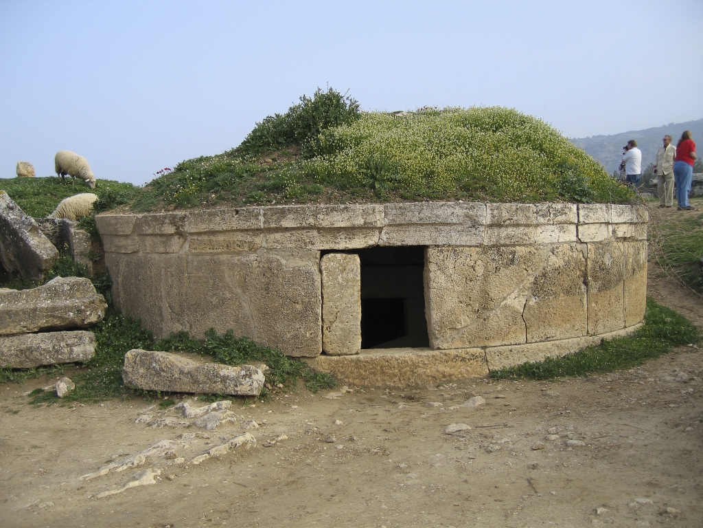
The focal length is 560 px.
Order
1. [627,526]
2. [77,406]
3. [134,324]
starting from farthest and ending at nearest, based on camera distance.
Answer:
1. [134,324]
2. [77,406]
3. [627,526]

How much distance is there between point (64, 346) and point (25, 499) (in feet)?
9.13

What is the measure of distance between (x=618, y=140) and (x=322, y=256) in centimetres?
6116

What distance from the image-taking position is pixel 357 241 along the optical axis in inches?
223

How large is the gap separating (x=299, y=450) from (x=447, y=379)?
2089 millimetres

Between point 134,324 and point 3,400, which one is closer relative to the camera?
point 3,400

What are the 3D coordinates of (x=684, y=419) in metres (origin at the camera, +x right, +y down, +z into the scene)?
(2.72, 1.27, 4.55)

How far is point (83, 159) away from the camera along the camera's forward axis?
12.6 metres

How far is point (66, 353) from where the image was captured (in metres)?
6.17

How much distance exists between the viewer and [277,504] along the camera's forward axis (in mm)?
3506

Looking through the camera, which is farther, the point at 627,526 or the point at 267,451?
the point at 267,451

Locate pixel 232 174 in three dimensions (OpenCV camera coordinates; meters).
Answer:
(-1.42, -1.07, 6.64)

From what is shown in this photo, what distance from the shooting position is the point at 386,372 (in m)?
5.78

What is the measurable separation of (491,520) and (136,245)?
4.97 meters

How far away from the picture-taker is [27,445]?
14.9 ft

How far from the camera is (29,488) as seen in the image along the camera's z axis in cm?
383

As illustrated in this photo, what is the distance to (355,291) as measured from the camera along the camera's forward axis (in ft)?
18.8

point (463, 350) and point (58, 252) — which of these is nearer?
point (463, 350)

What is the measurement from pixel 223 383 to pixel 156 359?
28.7 inches

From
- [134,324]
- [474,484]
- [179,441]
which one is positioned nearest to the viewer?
[474,484]

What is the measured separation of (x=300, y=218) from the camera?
5633 millimetres

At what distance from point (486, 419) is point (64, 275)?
5560 millimetres

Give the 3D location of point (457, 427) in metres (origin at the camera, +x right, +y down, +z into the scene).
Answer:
(0.89, 1.37, 4.68)
